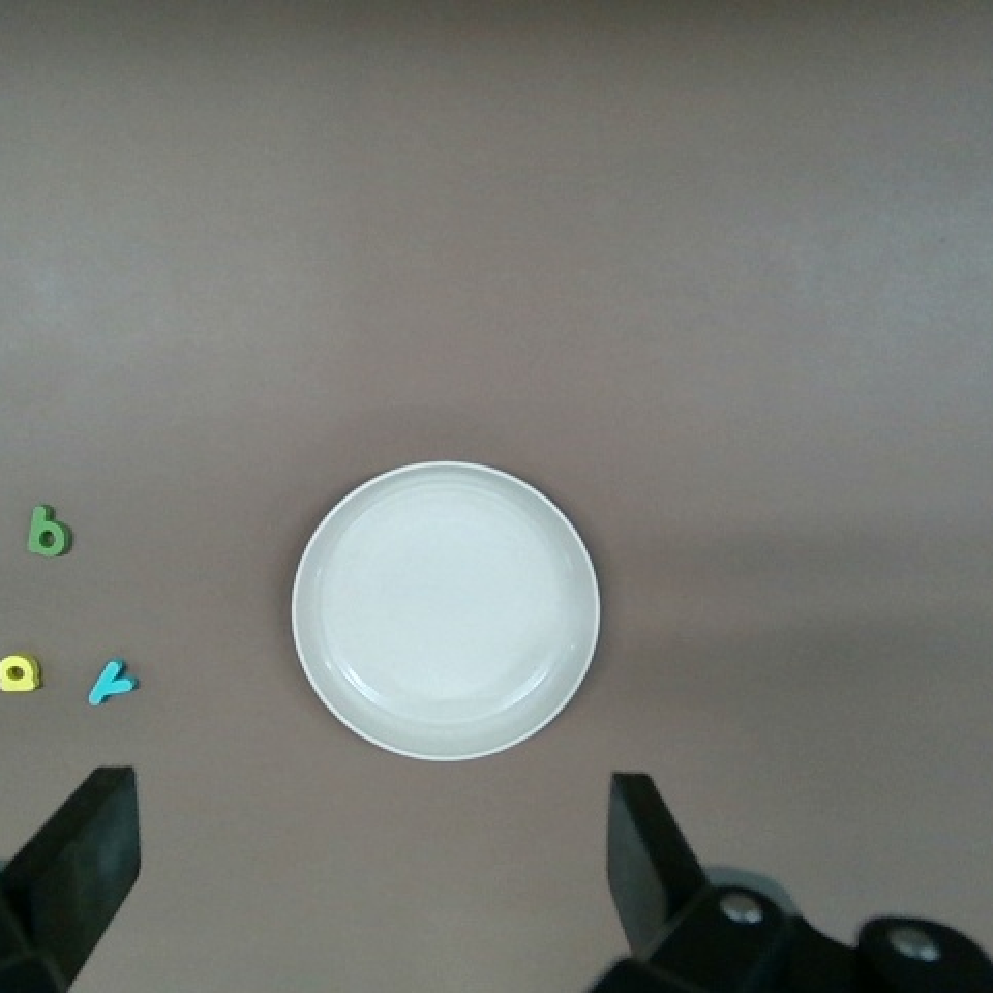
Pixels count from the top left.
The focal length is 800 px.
the beige plate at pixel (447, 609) left or right of hand: Right
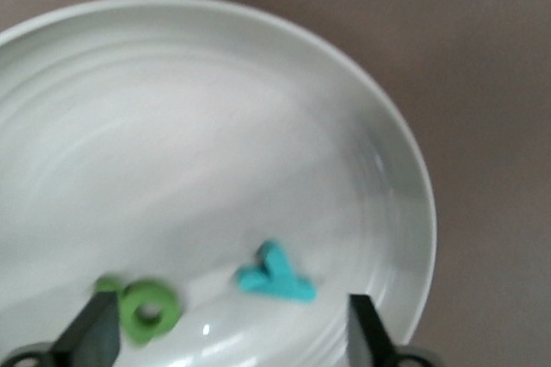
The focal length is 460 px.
the beige plate at pixel (408, 165) left or right of hand: Right
